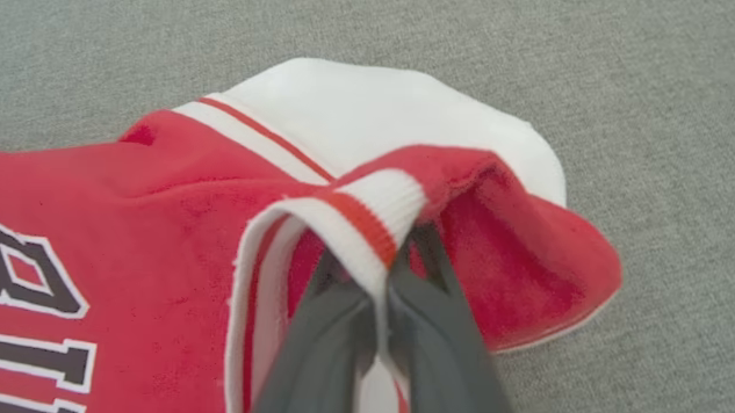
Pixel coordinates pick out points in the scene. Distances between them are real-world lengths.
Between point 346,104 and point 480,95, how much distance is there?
0.052 meters

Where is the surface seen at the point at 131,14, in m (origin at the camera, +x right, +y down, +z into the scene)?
(-0.111, -0.091, 0.274)

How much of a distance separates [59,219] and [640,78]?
0.204 metres

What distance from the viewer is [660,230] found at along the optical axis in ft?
0.572

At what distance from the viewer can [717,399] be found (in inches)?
5.87

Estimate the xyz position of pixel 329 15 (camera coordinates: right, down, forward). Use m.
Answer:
(-0.016, -0.083, 0.247)

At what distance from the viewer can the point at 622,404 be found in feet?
0.499

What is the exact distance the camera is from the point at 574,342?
161 mm

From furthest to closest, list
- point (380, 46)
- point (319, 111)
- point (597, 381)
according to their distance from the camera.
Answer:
point (380, 46), point (319, 111), point (597, 381)

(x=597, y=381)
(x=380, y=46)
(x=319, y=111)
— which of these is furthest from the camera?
(x=380, y=46)

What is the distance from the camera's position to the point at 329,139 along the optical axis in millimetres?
187

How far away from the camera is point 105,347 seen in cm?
17.1

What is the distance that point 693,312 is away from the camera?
161 mm

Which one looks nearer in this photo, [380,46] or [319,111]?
[319,111]

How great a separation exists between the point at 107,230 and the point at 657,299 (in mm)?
166

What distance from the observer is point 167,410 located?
16.2cm

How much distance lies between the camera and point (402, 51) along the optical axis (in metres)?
0.227

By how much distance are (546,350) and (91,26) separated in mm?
248

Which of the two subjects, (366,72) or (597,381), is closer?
(597,381)

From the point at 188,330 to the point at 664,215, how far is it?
15.0cm

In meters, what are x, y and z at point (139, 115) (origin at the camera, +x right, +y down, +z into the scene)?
(-0.088, -0.036, 0.228)

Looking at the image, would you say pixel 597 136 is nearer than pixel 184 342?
No

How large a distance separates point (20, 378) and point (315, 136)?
112 millimetres
